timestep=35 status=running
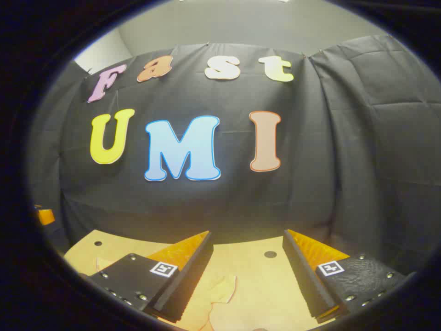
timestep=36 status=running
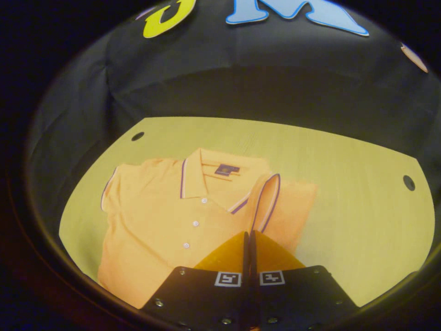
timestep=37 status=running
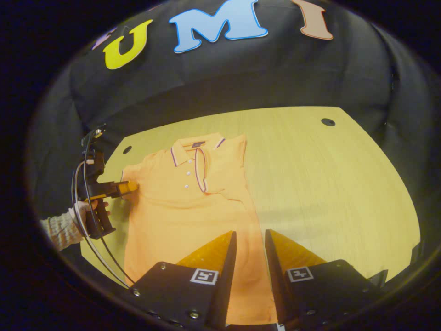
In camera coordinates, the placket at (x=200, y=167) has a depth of 358 millimeters.
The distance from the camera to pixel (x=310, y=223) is 195 millimeters.
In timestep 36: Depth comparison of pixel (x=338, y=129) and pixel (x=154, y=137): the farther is pixel (x=154, y=137).
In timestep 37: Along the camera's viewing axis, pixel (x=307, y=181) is 256 millimeters out.
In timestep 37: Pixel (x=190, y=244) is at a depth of 229 millimeters.
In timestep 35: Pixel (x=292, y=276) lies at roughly 307 millimeters from the camera.
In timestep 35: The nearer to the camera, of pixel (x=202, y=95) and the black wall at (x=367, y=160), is the black wall at (x=367, y=160).
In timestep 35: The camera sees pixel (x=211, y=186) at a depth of 627 millimeters.
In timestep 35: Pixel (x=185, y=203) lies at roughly 617 millimeters from the camera.
